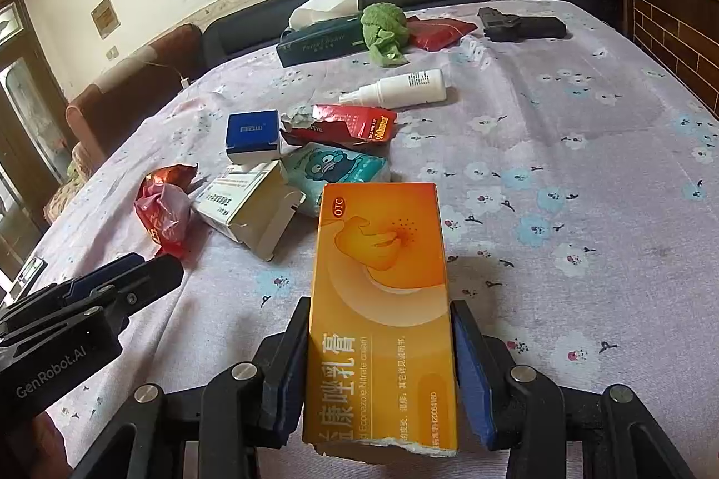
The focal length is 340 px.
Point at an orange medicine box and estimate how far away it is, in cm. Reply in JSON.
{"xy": [382, 296], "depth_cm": 10.9}
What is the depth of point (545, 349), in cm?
12.3
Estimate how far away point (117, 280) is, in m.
0.12
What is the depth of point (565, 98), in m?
0.26
